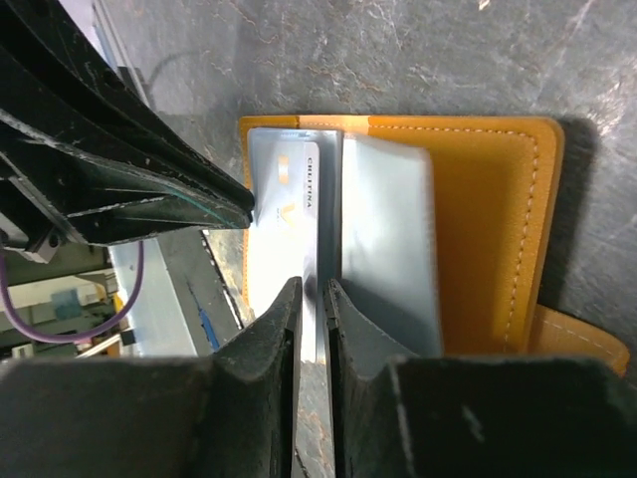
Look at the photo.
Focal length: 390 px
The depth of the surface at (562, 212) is 8.4 centimetres.
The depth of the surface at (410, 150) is 10.4 centimetres.
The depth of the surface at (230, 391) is 4.2 centimetres.
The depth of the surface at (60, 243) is 18.6 centimetres.
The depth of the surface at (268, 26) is 17.3 centimetres.
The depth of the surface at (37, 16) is 13.7 centimetres.
